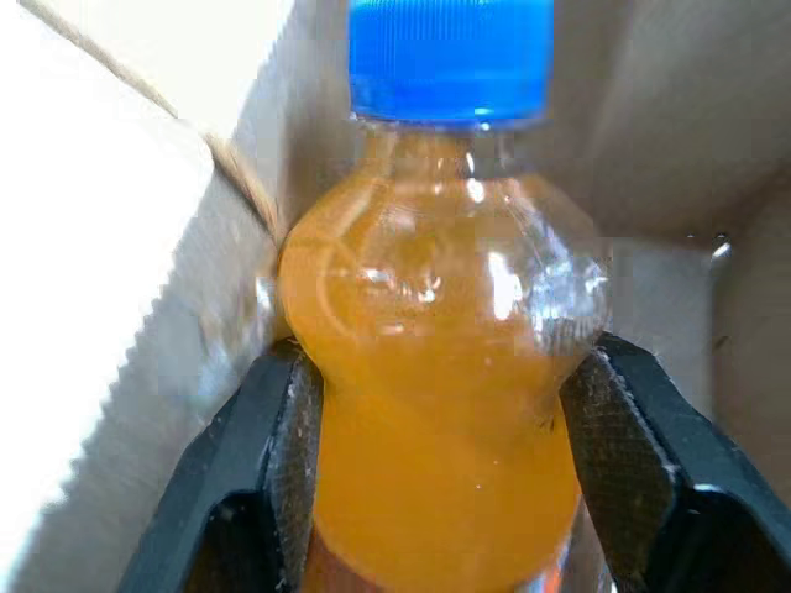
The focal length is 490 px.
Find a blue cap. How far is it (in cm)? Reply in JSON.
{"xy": [451, 62], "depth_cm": 6.4}
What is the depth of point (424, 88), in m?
0.066
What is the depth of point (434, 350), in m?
0.076
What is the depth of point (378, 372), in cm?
7.8
